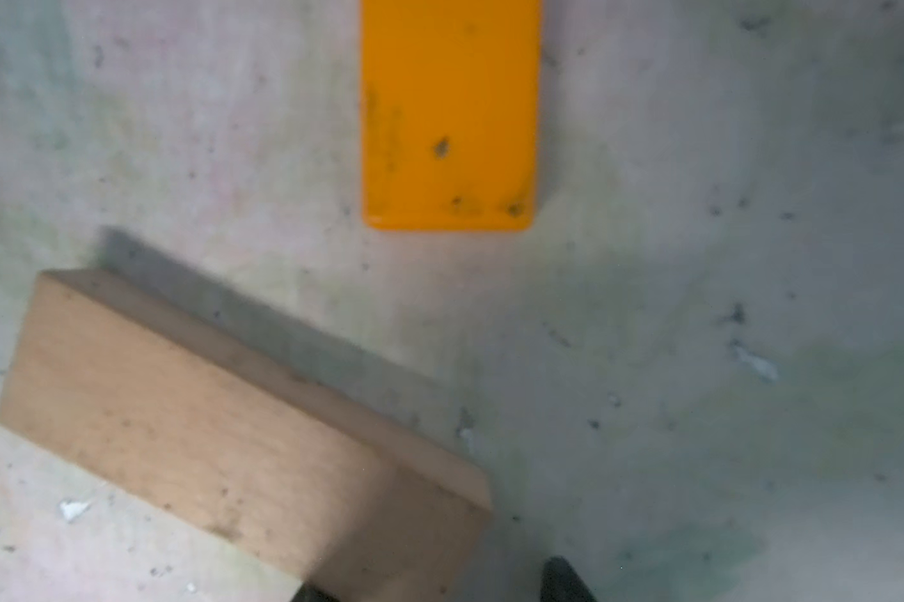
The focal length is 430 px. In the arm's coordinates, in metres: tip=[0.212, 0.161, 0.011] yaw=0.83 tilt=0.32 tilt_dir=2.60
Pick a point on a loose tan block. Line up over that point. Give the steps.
Loose tan block: pixel (235, 427)
Going straight down, the gripper lands at: (430, 580)
Gap right in the picture ≈ -0.035 m
Gap up in the picture ≈ 0.037 m
Picture right, in the arm's axes = (cos(yaw), sin(yaw)) = (cos(0.83), sin(0.83)) = (0.675, 0.738)
Picture up, in the arm's axes = (-sin(yaw), cos(yaw)) = (-0.738, 0.675)
Move = gap right × picture right + gap up × picture up = -0.035 × (0.675, 0.738) + 0.037 × (-0.738, 0.675) = (-0.051, -0.001) m
Goal = tip + move = (0.212, 0.161) + (-0.051, -0.001) = (0.161, 0.160) m
Length of the move = √((-0.051)² + (-0.001)²) = 0.051 m
Lined up to begin with (within 0.02 m)? 0.051 ≥ 0.02, so no
